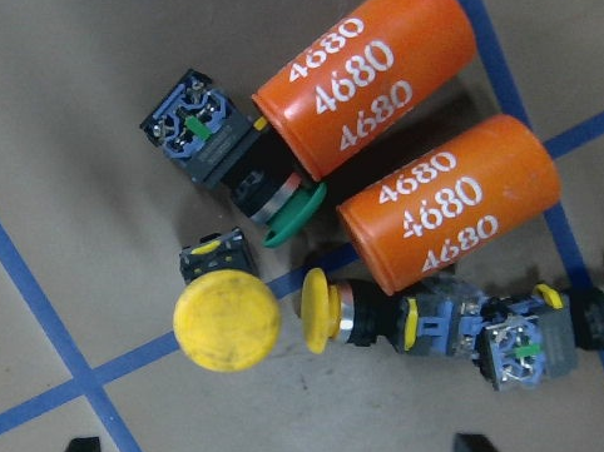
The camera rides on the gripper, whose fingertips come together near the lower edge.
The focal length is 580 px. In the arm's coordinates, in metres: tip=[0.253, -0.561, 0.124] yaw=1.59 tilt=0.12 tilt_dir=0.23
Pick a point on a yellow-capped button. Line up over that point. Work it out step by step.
Yellow-capped button: pixel (227, 321)
Spot straight below the gripper: (265, 363)
Error right in the image ~ -0.014 m
Error up in the image ~ 0.017 m
Image right, in the arm's axes = (cos(yaw), sin(yaw)) = (cos(1.59), sin(1.59)) = (-0.019, 1.000)
Image up, in the arm's axes = (-sin(yaw), cos(yaw)) = (-1.000, -0.019)
Move = error right * image right + error up * image up = -0.014 * (-0.019, 1.000) + 0.017 * (-1.000, -0.019) = (-0.017, -0.014) m
New position = tip + move = (0.253, -0.561) + (-0.017, -0.014) = (0.236, -0.575) m
Distance to move = sqrt((-0.017)**2 + (-0.014)**2) = 0.022 m
Lined up already (within 0.02 m)? 0.022 >= 0.02, so no
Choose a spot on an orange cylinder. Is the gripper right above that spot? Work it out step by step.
Orange cylinder: pixel (491, 178)
Spot straight below the gripper: (265, 363)
Error right in the image ~ 0.091 m
Error up in the image ~ 0.062 m
Image right, in the arm's axes = (cos(yaw), sin(yaw)) = (cos(1.59), sin(1.59)) = (-0.019, 1.000)
Image up, in the arm's axes = (-sin(yaw), cos(yaw)) = (-1.000, -0.019)
Move = error right * image right + error up * image up = 0.091 * (-0.019, 1.000) + 0.062 * (-1.000, -0.019) = (-0.064, 0.090) m
New position = tip + move = (0.253, -0.561) + (-0.064, 0.090) = (0.189, -0.471) m
Distance to move = sqrt((-0.064)**2 + 0.090**2) = 0.110 m
Lined up (within 0.02 m)? 0.110 >= 0.02, so no
